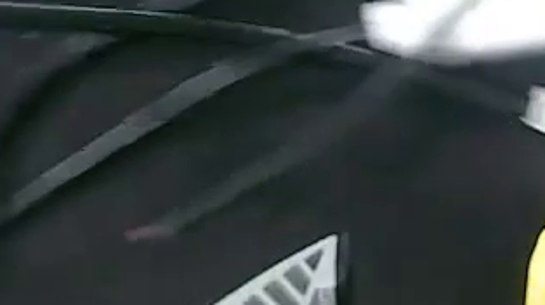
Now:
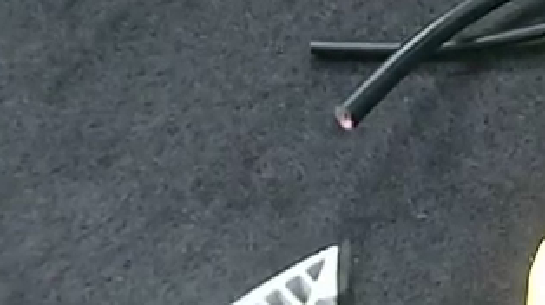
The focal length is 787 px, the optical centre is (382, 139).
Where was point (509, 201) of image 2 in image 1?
[69, 278]
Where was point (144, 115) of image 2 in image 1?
out of view
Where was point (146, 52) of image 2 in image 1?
out of view
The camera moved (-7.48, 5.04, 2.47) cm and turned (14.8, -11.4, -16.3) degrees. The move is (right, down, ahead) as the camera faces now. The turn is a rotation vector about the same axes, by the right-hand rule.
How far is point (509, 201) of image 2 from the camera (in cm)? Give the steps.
Same point in image 1: (69, 278)
Lens distortion: small
Corrected for the turn = (69, 278) rotated by (-14.8, 11.4, 16.3) degrees = (169, 409)
Parallax in x = 169 - 509 = -340 px
Pixels from centre = 169 - 382 = -213 px
Depth = (focal length * move right - pixels from centre * move ahead) / parallax = (787 * (-7.48) - (-213) * 2.47) / (-340) = (-5886.76 - (-526.11)) / (-340) = -5360.65 / (-340) = 15.8 cm
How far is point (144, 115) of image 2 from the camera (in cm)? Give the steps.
Same point in image 1: out of view, so can't triangulate
Depth: about 17.2 cm
